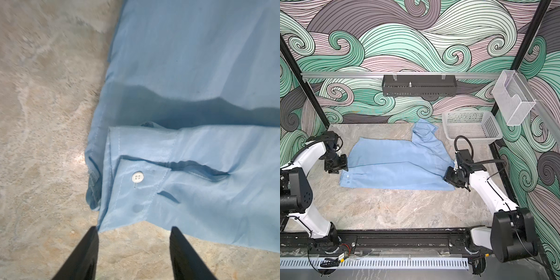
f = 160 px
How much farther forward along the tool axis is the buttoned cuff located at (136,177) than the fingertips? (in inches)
About 2.1 inches
